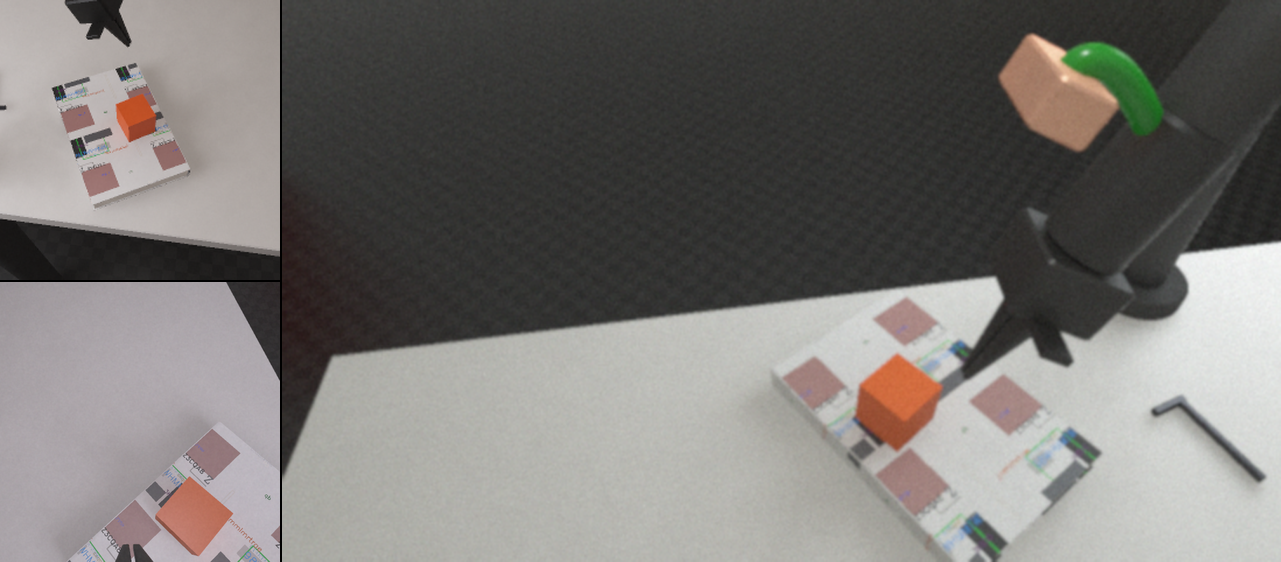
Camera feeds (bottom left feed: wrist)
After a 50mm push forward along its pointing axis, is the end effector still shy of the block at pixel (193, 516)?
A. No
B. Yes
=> B
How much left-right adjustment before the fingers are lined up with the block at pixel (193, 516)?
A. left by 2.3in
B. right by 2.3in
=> B
